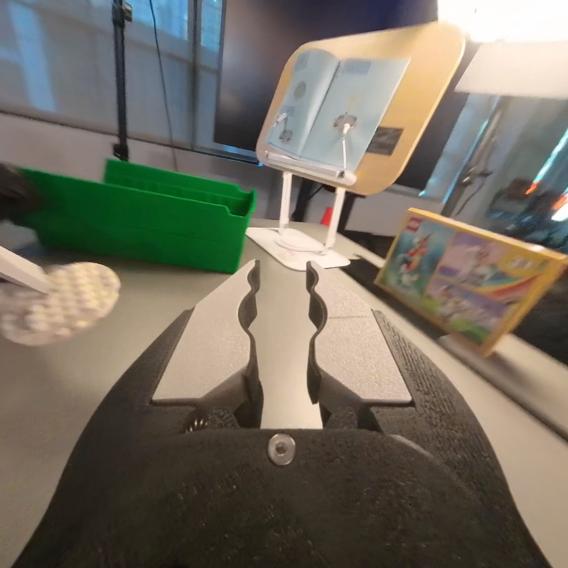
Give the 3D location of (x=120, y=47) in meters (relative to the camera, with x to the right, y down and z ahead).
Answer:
(-0.413, -0.596, 0.602)

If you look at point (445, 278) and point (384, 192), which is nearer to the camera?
point (445, 278)

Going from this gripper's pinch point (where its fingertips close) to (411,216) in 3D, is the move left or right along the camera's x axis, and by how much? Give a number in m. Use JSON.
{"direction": "right", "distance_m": 0.206}

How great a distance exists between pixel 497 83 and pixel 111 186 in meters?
0.668

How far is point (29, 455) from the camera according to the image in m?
0.134

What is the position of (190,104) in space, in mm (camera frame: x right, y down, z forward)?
(-881, -1686, 2242)

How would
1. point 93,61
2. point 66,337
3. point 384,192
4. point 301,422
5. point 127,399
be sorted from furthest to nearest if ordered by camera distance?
point 384,192, point 93,61, point 301,422, point 66,337, point 127,399

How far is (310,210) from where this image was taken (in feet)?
10.003

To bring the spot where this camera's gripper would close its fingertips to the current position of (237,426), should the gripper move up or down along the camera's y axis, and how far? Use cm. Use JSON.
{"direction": "down", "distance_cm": 4.8}

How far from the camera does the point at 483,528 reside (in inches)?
1.58

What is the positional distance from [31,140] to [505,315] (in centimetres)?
303.5

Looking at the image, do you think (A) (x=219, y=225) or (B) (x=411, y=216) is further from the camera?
(B) (x=411, y=216)

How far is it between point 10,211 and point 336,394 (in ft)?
1.108

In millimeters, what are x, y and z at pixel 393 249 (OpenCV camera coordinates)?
(189, -60, 412)

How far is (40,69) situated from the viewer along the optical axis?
178.6 centimetres

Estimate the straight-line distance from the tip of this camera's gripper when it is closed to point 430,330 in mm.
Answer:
298

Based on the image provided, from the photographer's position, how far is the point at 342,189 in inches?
17.19

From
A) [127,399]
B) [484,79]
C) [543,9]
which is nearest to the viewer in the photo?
[127,399]

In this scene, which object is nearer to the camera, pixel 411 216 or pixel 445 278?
pixel 445 278

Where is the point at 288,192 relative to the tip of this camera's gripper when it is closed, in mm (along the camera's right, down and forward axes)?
(11, -195, 390)

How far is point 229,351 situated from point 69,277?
6.21 inches

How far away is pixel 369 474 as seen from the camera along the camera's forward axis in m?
0.046

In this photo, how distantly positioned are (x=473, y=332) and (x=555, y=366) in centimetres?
13.3

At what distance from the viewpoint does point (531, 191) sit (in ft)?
13.800

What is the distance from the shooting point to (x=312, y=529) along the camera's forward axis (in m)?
0.040

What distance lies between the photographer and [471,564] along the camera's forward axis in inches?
1.45

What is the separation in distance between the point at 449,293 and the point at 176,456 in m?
0.392
